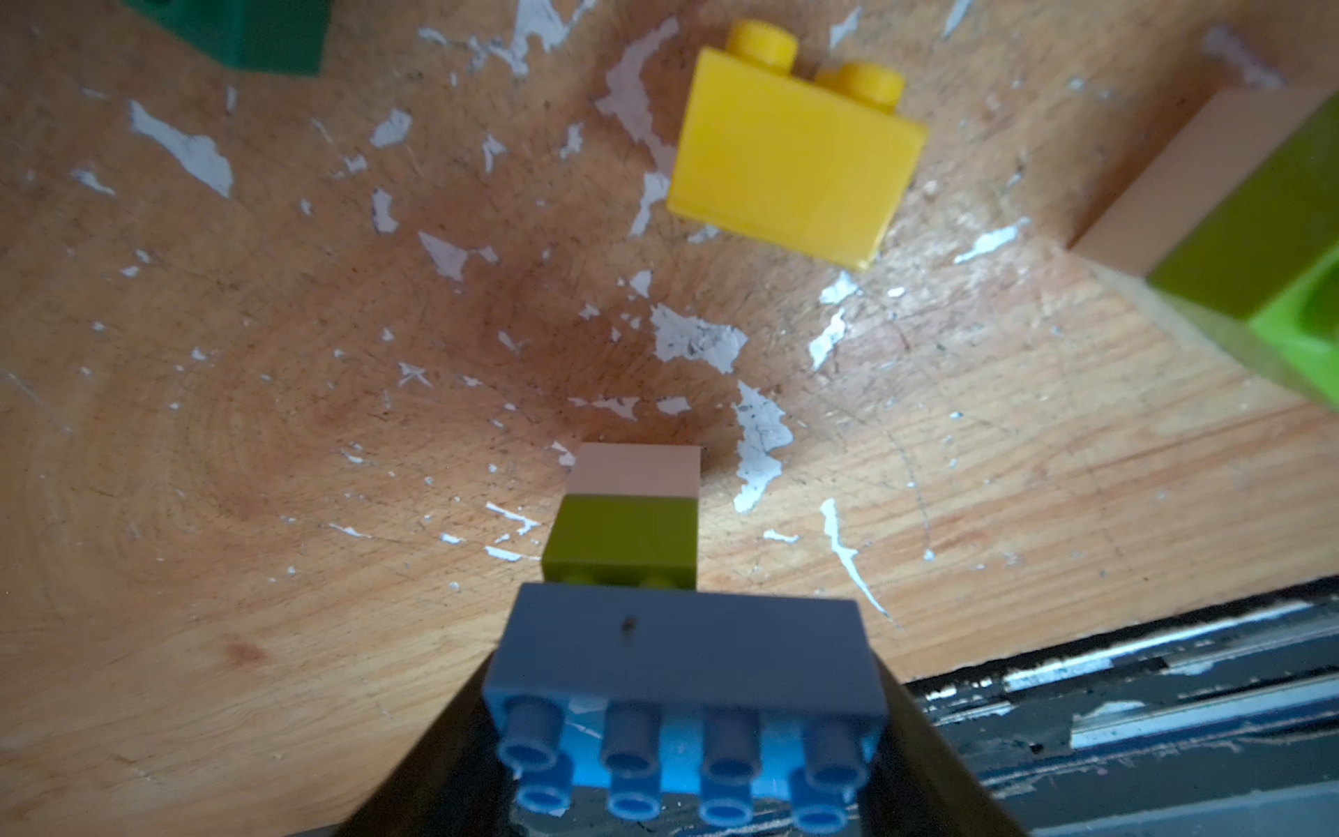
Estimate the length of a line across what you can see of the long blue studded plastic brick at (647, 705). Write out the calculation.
True size ≈ 5.9 cm
Endpoints: (485, 696), (886, 720)
Size in the image = √((886 - 485)² + (720 - 696)²) = 402 px
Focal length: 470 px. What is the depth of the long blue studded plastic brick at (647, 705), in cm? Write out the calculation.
Distance = focal length × true size / size in the image = 470 × 5.9 / 402 = 6.9 cm
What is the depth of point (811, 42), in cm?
8.4
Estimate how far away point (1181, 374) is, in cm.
11.1
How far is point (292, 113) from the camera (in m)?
0.092
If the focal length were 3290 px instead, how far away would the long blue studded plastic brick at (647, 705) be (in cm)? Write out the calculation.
Distance = focal length × true size / size in the image = 3290 × 5.9 / 402 = 48.3 cm
